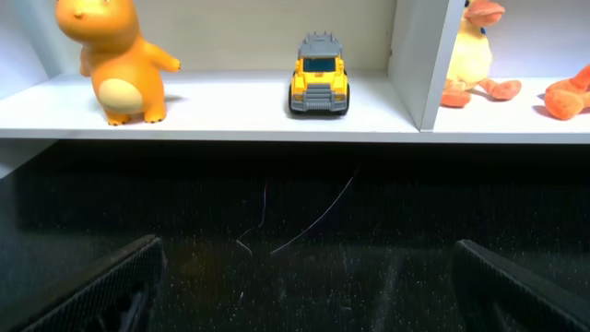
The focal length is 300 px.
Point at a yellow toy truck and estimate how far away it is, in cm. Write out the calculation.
Pixel: (318, 88)
Endpoints: (294, 73), (345, 74)
Size in the image = √((345 - 294)² + (74 - 73)²) = 51 px
Physical size ≈ 5.2 cm
Distance = focal length × physical size / size in the image = 300 × 5.2 / 51 = 30.6 cm
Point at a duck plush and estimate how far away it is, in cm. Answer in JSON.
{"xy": [472, 56], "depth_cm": 33.1}
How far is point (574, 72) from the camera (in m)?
0.403
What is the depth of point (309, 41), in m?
0.321
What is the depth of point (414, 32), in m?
0.314
